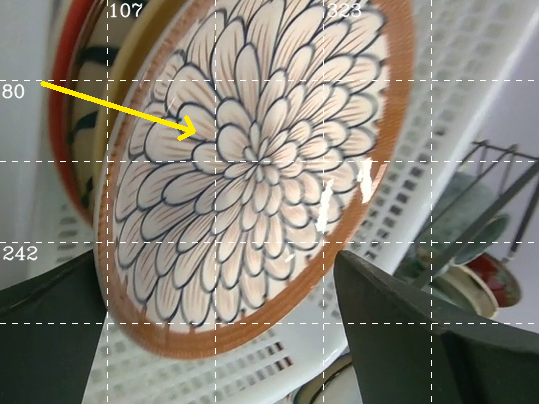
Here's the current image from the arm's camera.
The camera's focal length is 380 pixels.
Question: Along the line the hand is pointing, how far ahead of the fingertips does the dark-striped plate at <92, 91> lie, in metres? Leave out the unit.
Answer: 0.046

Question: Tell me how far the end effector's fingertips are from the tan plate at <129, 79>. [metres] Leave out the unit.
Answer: 0.072

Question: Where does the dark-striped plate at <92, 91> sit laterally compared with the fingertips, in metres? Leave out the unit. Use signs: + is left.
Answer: +0.052

